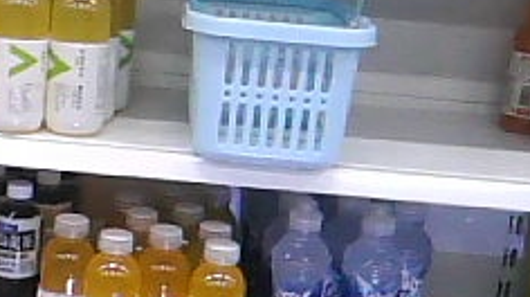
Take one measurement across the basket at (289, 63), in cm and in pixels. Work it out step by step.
Real size ≈ 16.8 cm
Endpoints: (191, 56), (359, 69)
Size in pixels = √((359 - 191)² + (69 - 56)²) = 169 px
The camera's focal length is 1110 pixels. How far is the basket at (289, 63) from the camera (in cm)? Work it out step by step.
Depth = focal length × real size / size in pixels = 1110 × 16.8 / 169 = 110.3 cm
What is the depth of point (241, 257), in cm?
144.0
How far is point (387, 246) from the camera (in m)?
1.271
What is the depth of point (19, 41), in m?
1.136
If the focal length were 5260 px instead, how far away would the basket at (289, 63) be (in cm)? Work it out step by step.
Depth = focal length × real size / size in pixels = 5260 × 16.8 / 169 = 522.9 cm
